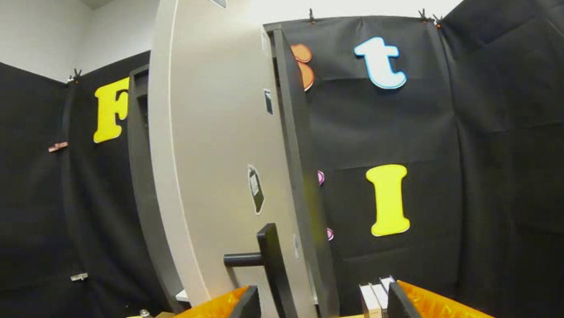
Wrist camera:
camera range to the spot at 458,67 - 86 centimeters
